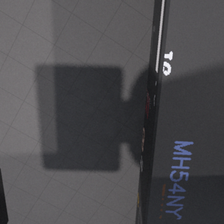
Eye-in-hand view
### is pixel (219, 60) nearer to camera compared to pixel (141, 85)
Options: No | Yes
Yes

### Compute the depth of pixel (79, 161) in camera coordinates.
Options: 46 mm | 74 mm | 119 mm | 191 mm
119 mm

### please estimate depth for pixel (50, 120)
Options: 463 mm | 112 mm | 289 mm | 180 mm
112 mm

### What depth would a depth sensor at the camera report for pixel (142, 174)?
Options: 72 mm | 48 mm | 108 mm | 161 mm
108 mm

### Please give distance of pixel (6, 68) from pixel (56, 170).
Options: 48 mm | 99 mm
48 mm

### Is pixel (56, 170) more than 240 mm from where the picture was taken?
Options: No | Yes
No

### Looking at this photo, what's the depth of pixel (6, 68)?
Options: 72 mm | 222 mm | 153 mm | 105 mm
105 mm

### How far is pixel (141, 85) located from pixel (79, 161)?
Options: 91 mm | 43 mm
43 mm

